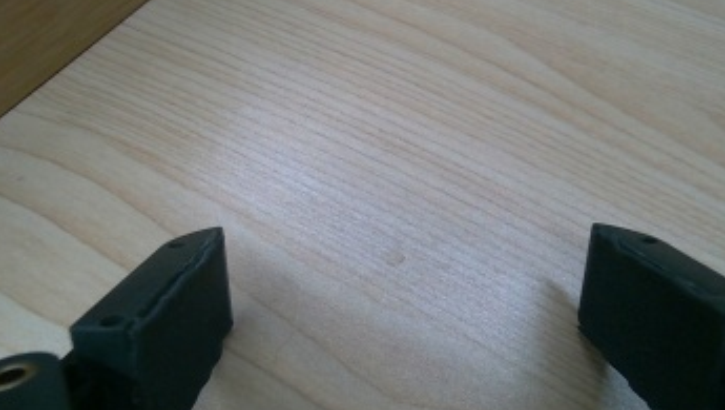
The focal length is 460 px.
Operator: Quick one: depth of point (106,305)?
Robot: It's 61 mm away.
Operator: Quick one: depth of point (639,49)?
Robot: It's 145 mm away.
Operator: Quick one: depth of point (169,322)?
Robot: It's 64 mm away.
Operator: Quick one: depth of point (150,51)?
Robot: It's 145 mm away.
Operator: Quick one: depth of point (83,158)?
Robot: It's 124 mm away.
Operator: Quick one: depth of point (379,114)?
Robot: It's 131 mm away.
